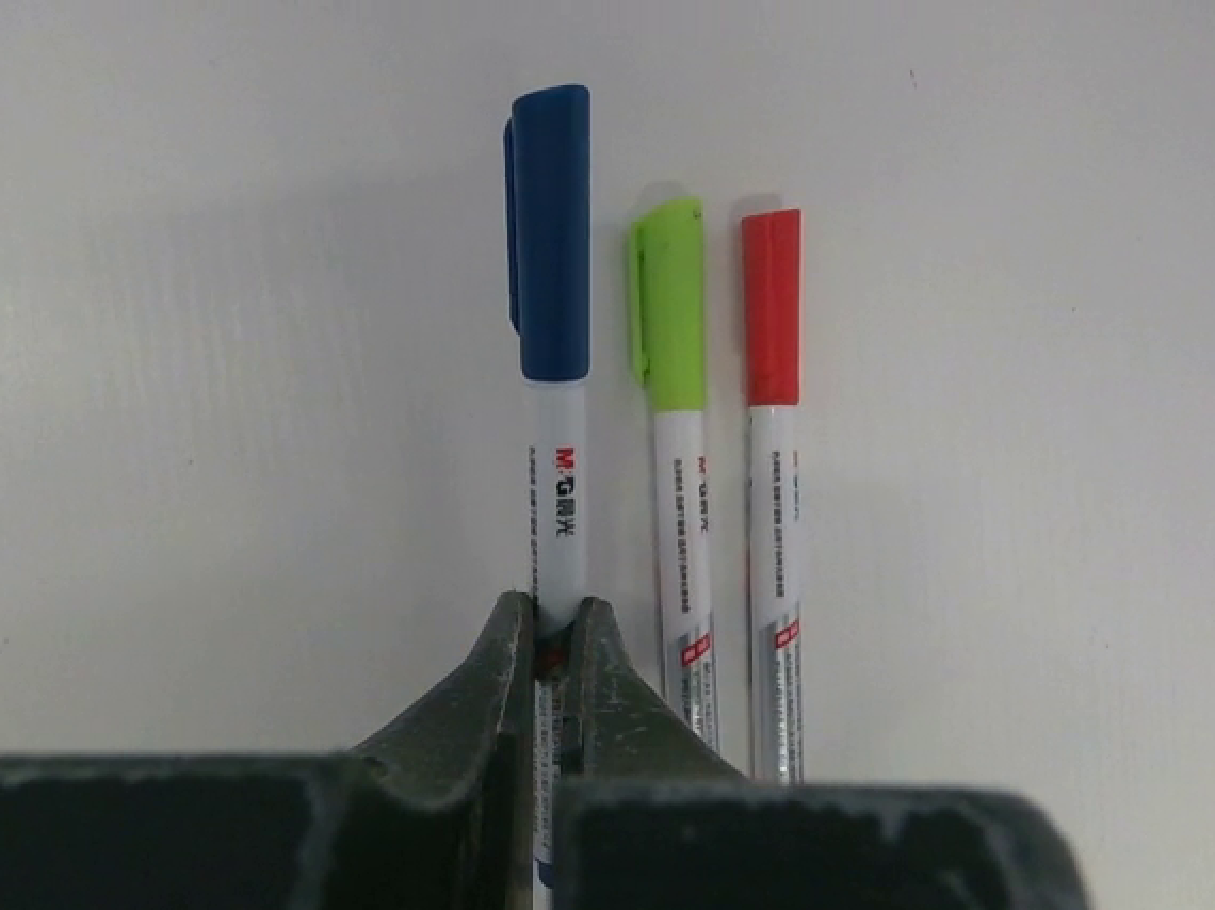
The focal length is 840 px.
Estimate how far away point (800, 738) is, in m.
0.184
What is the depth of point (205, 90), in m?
0.143
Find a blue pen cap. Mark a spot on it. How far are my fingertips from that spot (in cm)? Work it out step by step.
Where the fingertips would meet: at (605, 622), depth ≈ 14.9 cm
Blue pen cap: at (551, 118), depth ≈ 12.0 cm
Ahead = object depth − fingertip depth = 12.0 − 14.9 = -2.9 cm
Right of the fingertips ≈ -0.8 cm
Down from the fingertips ≈ -7.6 cm
Total distance = √(ahead² + right² + down²) = √((-2.9)² + (-0.8)² + (-7.6)²) = 8.2 cm
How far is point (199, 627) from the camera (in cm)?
14.7
